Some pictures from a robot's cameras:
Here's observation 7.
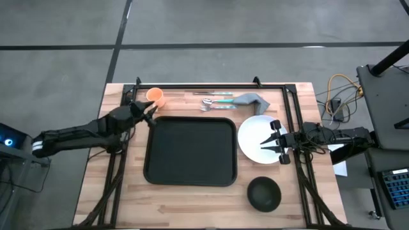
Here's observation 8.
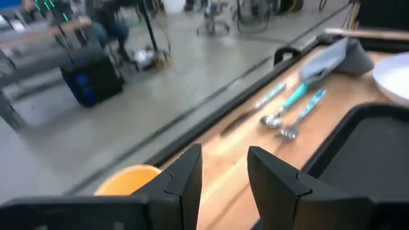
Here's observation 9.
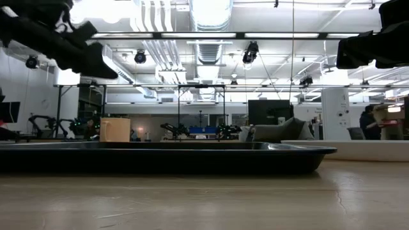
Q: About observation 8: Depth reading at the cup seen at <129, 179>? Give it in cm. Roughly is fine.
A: The estimated depth of the cup seen at <129, 179> from the camera is 32 centimetres.
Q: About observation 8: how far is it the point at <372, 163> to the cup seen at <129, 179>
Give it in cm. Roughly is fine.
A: A string stretched from the point at <372, 163> to the cup seen at <129, 179> would measure 36 centimetres.
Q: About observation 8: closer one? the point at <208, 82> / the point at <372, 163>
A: Between the point at <372, 163> and the point at <208, 82>, the nearer to the camera turns out to be the point at <372, 163>.
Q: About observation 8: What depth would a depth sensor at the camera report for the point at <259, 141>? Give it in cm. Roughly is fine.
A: The point at <259, 141> is at a depth of 37 centimetres.
